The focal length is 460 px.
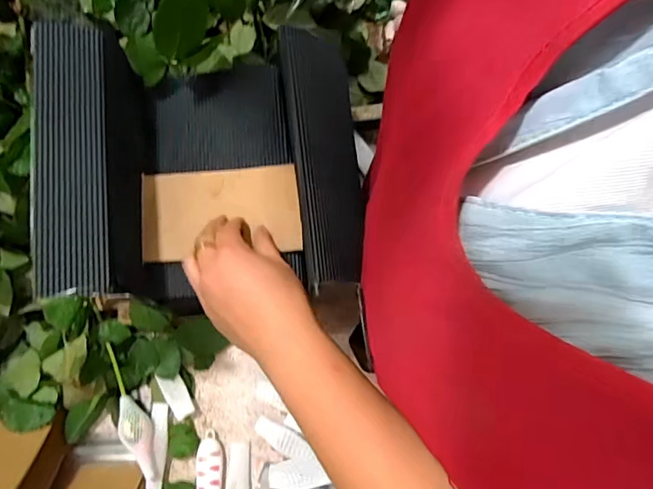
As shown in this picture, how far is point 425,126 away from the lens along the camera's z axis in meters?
0.19

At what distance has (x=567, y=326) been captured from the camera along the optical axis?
0.15 metres

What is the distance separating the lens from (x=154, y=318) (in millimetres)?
461

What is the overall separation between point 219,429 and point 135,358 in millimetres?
117

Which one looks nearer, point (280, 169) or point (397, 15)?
point (280, 169)

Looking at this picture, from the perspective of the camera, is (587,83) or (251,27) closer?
(587,83)

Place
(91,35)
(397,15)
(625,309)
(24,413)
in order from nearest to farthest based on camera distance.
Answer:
(625,309) → (91,35) → (24,413) → (397,15)

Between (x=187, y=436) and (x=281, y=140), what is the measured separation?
0.32 metres

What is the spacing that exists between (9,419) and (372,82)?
545 mm

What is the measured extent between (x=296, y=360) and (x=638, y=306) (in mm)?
204

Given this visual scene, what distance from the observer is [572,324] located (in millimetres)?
146

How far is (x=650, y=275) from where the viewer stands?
0.441ft

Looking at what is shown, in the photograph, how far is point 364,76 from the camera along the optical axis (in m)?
0.57

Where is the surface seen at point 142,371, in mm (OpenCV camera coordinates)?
(-195, 135, 470)

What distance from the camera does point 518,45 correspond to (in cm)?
15.9

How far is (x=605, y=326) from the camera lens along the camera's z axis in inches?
5.54

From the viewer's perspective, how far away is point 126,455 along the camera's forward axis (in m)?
0.47

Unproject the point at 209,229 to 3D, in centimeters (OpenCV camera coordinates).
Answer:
(-9.3, -1.1, 35.9)

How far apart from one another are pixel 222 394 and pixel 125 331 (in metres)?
0.12

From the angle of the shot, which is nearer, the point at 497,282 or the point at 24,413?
the point at 497,282

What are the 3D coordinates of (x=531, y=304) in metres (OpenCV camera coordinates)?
(0.066, 0.020, 0.151)

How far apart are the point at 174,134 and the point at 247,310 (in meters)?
0.23

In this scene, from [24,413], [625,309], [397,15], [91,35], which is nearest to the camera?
[625,309]
